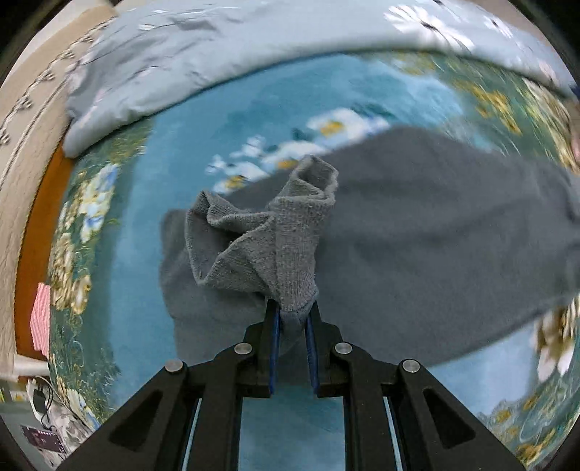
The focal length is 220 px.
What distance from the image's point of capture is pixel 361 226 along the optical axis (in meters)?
0.173

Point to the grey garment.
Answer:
[417,236]

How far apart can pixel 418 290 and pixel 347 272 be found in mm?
62

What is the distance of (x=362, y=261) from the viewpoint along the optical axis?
6.61 inches

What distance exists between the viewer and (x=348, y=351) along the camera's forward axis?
0.070m

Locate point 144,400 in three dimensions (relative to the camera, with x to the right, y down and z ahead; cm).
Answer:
(-4.3, 4.6, 4.2)

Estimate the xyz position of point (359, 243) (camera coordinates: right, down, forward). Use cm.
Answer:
(5.5, -0.2, 17.0)

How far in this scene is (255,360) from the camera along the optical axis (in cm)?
7.1

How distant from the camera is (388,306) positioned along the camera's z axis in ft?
0.505

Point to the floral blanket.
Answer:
[120, 254]

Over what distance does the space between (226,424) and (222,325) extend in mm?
136

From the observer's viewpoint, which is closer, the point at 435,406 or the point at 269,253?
the point at 435,406

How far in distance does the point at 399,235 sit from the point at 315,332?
0.123 meters

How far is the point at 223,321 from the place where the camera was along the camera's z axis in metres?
0.169

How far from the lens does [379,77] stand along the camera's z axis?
0.263 m

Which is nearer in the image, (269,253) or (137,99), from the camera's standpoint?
(269,253)

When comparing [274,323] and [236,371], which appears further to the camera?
[274,323]

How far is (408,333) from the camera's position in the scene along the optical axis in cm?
14.3

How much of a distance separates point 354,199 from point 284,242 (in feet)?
0.340
